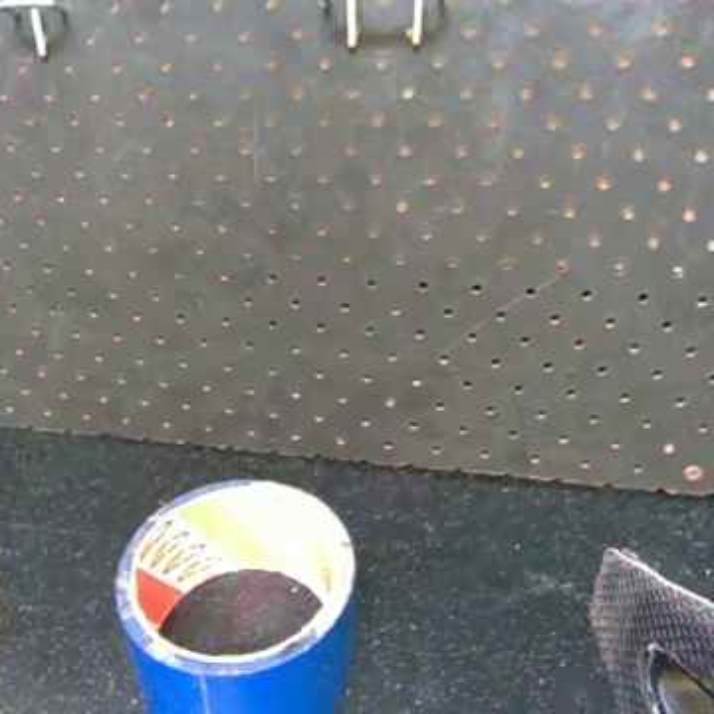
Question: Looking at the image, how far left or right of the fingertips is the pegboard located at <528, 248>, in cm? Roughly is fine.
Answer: right 10cm

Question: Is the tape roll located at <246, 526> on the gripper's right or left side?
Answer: left

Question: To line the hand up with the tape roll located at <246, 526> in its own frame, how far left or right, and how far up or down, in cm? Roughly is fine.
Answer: left 3cm, down 13cm

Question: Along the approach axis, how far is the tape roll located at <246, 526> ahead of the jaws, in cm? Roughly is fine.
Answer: 15cm

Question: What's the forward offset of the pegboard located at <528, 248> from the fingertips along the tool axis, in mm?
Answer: 226mm

